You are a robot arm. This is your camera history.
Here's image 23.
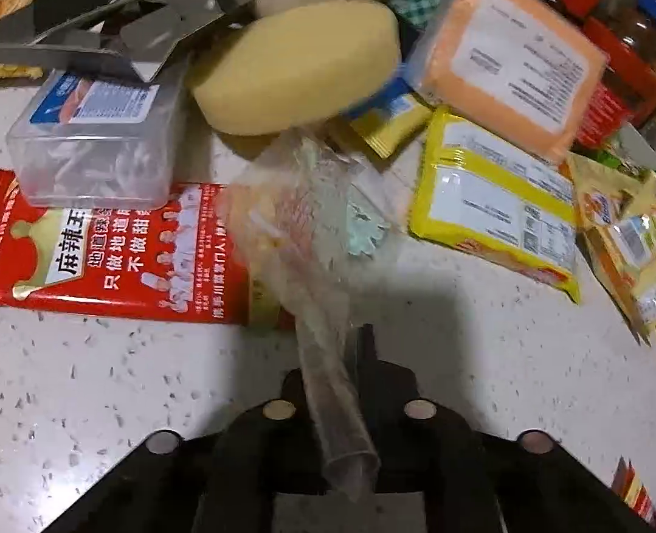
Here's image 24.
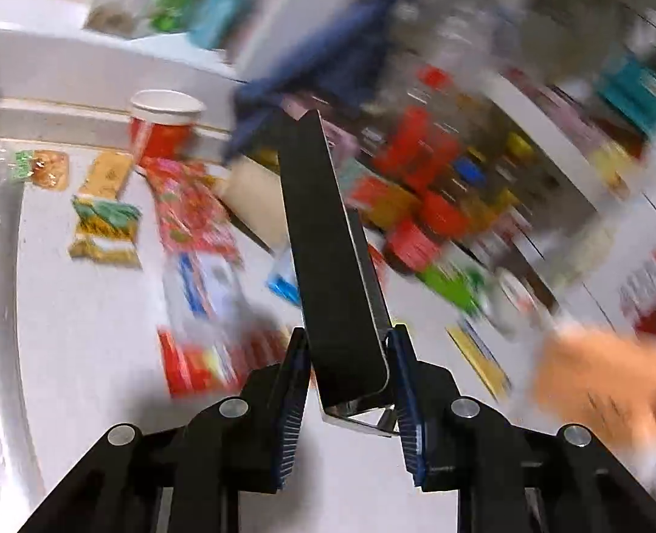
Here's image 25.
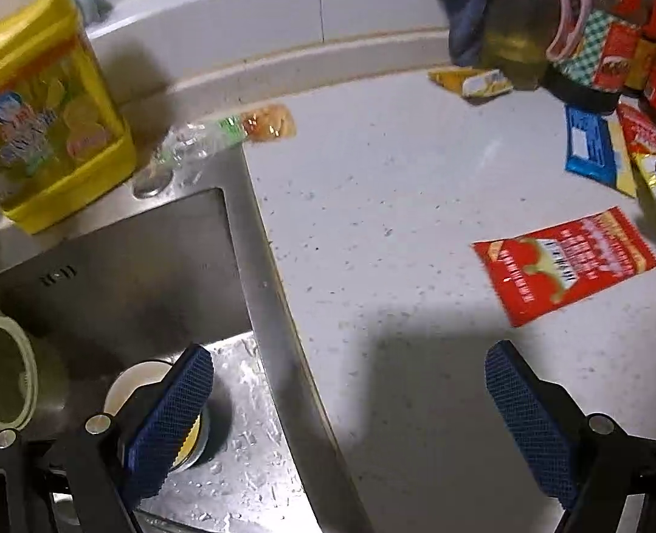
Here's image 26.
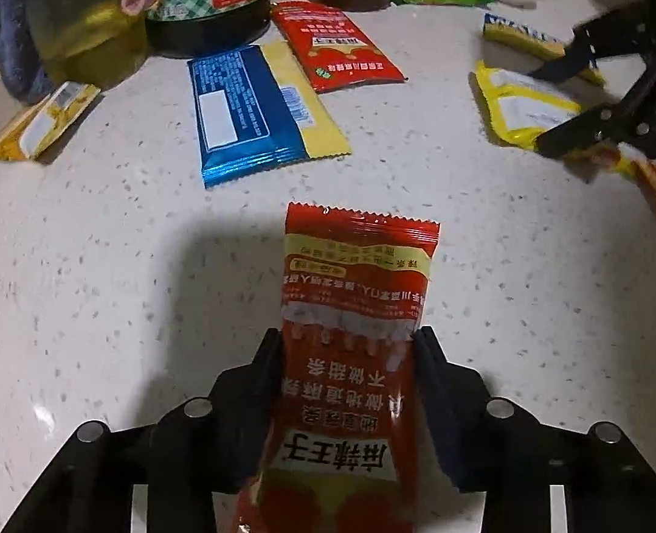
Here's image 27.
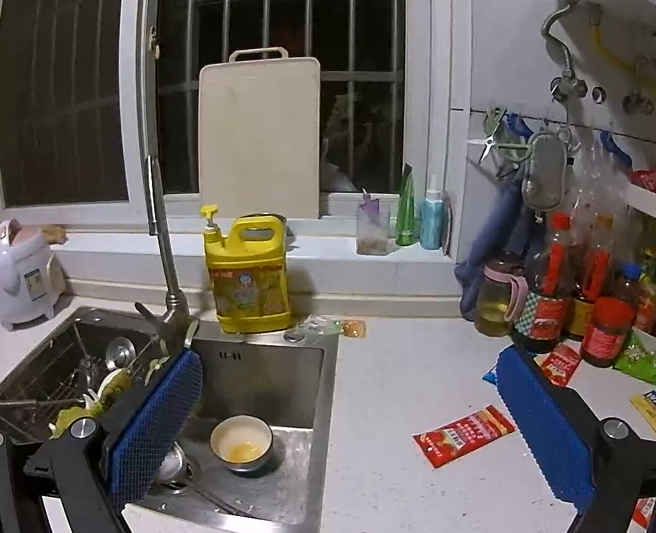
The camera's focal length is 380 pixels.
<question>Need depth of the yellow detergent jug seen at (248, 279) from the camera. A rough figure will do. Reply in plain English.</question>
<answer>The depth is 645 mm.</answer>
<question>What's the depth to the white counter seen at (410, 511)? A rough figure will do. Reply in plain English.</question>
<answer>I'd say 354 mm.</answer>
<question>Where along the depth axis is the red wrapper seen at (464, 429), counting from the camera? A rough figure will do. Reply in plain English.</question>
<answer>About 457 mm.</answer>
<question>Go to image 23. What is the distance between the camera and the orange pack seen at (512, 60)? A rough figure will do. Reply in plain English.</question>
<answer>Roughly 165 mm from the viewpoint.</answer>
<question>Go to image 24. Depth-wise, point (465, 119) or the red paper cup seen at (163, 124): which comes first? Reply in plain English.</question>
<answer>The red paper cup seen at (163, 124) is closest.</answer>
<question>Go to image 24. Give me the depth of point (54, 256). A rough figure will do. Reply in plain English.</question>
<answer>Approximately 247 mm.</answer>
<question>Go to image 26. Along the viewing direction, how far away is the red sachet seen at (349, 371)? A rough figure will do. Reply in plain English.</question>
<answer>I'd say 113 mm.</answer>
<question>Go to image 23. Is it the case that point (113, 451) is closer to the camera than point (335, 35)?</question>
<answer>yep</answer>
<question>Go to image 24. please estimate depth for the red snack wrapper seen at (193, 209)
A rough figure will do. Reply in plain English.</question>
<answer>About 349 mm from the camera.</answer>
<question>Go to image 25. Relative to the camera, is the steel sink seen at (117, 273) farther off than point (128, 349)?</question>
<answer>nope</answer>
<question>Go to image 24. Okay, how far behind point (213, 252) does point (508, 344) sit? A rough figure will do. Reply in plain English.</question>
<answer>Depth difference is 261 mm.</answer>
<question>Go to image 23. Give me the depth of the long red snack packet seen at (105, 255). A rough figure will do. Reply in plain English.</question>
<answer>Somewhere near 110 mm.</answer>
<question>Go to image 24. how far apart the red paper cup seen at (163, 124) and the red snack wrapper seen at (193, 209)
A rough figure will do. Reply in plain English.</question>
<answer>It's about 94 mm.</answer>
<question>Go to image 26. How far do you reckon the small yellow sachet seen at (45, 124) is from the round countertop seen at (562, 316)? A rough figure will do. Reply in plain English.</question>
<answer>It comes to 291 mm.</answer>
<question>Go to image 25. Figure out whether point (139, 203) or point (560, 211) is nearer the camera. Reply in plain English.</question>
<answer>Point (560, 211) is closest.</answer>
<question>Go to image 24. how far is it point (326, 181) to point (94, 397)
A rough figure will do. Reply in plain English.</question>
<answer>It's about 209 mm.</answer>
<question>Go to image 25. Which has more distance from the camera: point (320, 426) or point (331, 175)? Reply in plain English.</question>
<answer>Point (331, 175) is the more distant one.</answer>
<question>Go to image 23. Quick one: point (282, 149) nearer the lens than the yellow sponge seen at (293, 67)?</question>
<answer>nope</answer>
